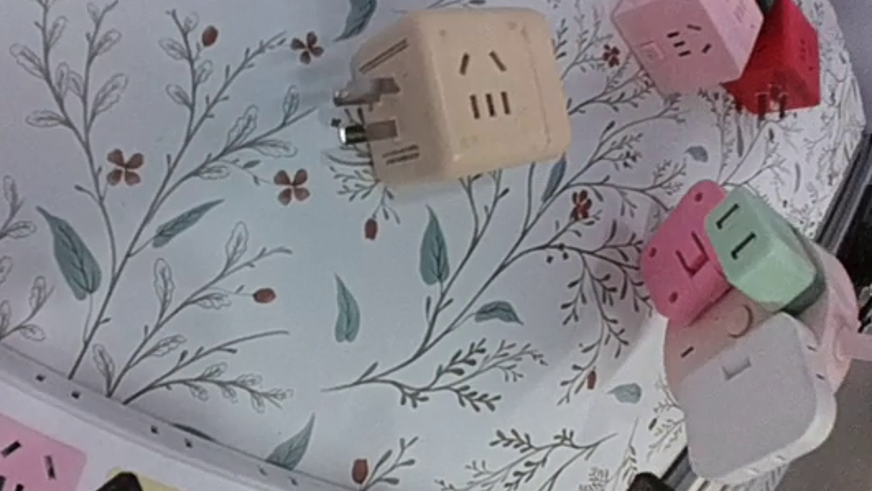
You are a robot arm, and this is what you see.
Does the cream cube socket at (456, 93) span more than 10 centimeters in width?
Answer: no
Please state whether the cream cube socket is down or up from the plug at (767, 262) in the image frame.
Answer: up
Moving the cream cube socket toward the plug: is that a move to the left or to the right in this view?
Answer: right
